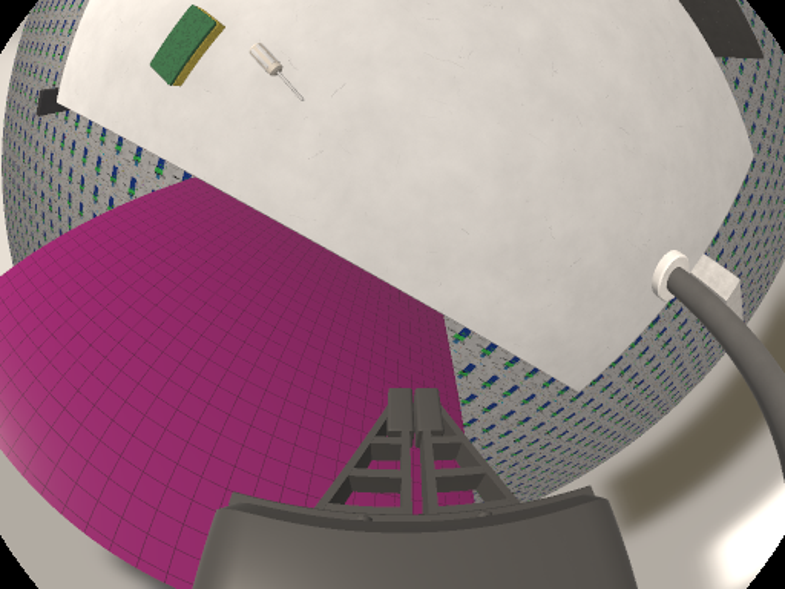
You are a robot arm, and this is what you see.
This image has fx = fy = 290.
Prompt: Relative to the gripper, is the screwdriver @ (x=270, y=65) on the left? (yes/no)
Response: yes

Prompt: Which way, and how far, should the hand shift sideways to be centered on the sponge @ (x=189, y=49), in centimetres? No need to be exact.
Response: 25cm to the left, approximately.

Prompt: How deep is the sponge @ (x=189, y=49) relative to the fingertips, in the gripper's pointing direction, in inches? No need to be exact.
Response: The sponge @ (x=189, y=49): 8in.

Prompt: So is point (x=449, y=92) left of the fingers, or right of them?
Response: Looks like right.

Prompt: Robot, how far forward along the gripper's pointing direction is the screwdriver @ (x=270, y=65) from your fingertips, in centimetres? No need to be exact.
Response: 21cm along the approach axis.

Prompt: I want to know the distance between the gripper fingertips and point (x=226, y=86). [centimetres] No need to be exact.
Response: About 37cm straight-line.

